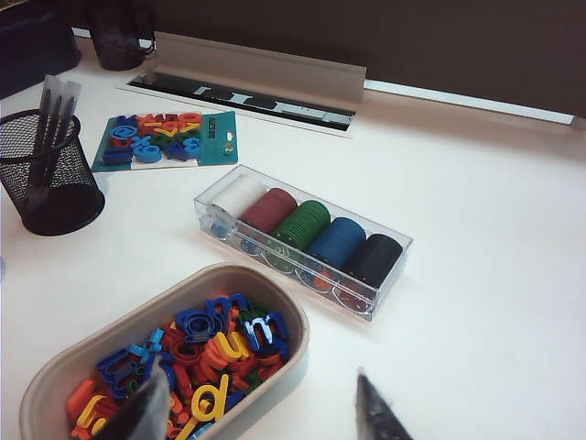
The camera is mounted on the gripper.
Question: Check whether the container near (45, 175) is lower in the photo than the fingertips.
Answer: no

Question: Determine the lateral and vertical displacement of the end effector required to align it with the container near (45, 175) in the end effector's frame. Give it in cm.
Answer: left 23.1, down 8.7

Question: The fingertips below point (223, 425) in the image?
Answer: no

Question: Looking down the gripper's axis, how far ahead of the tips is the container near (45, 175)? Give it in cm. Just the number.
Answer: 28.4

